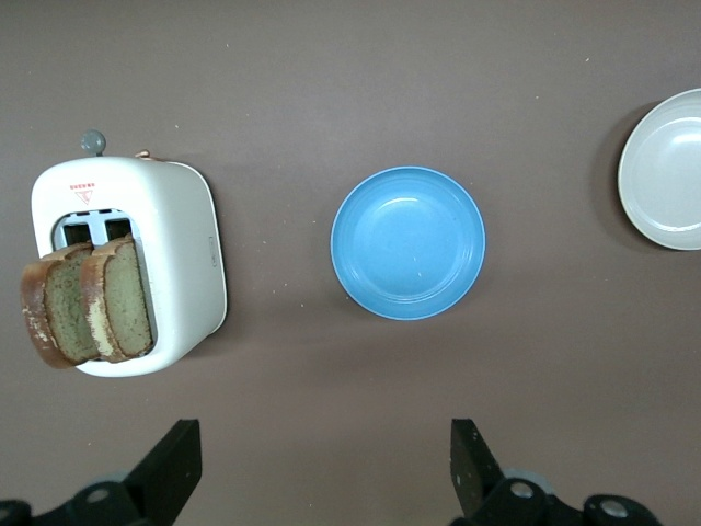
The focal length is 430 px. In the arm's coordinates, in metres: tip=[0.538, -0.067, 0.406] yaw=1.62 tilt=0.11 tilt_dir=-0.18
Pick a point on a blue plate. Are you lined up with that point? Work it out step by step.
Blue plate: at (408, 232)
Spot straight below the gripper: (353, 256)
Offset right in the image ≈ 0.072 m
Offset up in the image ≈ 0.030 m
Image right, in the arm's axes = (cos(yaw), sin(yaw)) = (cos(1.62), sin(1.62)) = (-0.049, 0.999)
Image up, in the arm's axes = (-sin(yaw), cos(yaw)) = (-0.999, -0.049)
Move = offset right × image right + offset up × image up = 0.072 × (-0.049, 0.999) + 0.030 × (-0.999, -0.049) = (-0.033, 0.070) m
New position = tip + move = (0.538, -0.067) + (-0.033, 0.070) = (0.505, 0.003) m
Length of the move = √((-0.033)² + 0.070²) = 0.077 m
Lined up (within 0.02 m)? 0.077 ≥ 0.02, so no
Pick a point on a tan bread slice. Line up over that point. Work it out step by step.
Tan bread slice: at (52, 309)
Spot straight below the gripper: (353, 256)
Offset right in the image ≈ -0.250 m
Offset up in the image ≈ -0.005 m
Image right, in the arm's axes = (cos(yaw), sin(yaw)) = (cos(1.62), sin(1.62)) = (-0.049, 0.999)
Image up, in the arm's axes = (-sin(yaw), cos(yaw)) = (-0.999, -0.049)
Move = offset right × image right + offset up × image up = -0.250 × (-0.049, 0.999) + (-0.005) × (-0.999, -0.049) = (0.017, -0.250) m
New position = tip + move = (0.538, -0.067) + (0.017, -0.250) = (0.555, -0.317) m
Length of the move = √(0.017² + (-0.250)²) = 0.251 m
Lined up to begin with (within 0.02 m)? 0.251 ≥ 0.02, so no
